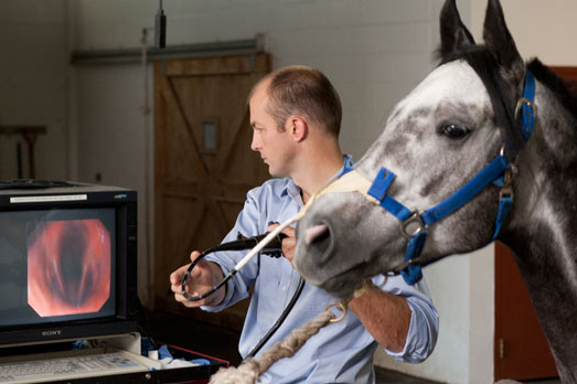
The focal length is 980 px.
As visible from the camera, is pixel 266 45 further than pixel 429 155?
Yes

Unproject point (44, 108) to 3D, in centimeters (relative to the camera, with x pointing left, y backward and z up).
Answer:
(241, -968, 82)

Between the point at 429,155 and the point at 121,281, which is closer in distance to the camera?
the point at 429,155

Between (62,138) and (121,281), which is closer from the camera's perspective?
(121,281)

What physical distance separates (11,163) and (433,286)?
502 cm

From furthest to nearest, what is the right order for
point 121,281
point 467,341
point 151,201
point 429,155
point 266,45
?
point 151,201
point 266,45
point 467,341
point 121,281
point 429,155

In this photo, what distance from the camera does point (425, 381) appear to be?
603 centimetres

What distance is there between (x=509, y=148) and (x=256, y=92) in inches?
31.8

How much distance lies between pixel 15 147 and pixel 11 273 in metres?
7.32

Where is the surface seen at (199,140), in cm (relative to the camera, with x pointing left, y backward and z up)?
(73, -803, 42)

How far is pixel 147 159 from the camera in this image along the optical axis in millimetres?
8640

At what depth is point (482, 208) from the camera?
4.33ft

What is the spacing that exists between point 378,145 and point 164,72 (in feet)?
23.4

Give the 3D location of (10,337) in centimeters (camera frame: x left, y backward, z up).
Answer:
(69, -242, -36)

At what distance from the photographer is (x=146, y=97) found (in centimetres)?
856

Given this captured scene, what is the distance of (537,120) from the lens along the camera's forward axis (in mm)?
1356

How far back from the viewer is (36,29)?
31.3 ft

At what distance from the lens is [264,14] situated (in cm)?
724

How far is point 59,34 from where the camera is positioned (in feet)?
31.8

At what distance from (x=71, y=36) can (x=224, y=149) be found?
113 inches

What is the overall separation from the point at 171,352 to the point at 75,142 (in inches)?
290

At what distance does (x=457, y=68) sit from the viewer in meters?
1.34

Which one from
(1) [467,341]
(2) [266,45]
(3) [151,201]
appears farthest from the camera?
(3) [151,201]
